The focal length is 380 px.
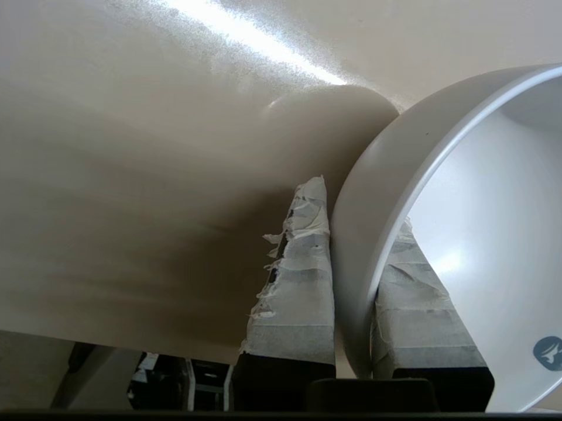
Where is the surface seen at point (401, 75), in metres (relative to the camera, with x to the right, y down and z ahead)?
(0.051, -0.057, 0.158)

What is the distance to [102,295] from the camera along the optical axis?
0.144 meters

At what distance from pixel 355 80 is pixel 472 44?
0.062m

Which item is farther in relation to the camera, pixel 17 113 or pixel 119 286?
pixel 119 286

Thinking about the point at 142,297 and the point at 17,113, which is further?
the point at 142,297

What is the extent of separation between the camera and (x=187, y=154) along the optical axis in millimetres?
140

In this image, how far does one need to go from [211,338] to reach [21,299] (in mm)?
70

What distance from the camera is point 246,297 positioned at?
0.165 m

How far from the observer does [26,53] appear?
4.64 inches

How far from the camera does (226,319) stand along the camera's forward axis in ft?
0.540

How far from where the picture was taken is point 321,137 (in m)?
0.154

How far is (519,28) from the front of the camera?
17.0cm

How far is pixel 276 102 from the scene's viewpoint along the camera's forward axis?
14.4 centimetres

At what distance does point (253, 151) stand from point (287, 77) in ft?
0.099

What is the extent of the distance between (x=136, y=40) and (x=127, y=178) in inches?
1.78

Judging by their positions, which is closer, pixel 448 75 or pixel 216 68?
pixel 216 68

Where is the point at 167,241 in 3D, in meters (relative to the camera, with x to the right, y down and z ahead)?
(-0.043, 0.012, 0.146)

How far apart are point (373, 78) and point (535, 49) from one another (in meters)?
0.092

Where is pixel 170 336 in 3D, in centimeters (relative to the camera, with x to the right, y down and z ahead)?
(-4.4, 5.1, 15.6)

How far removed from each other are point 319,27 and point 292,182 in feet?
0.194

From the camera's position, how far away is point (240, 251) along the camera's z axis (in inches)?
6.19
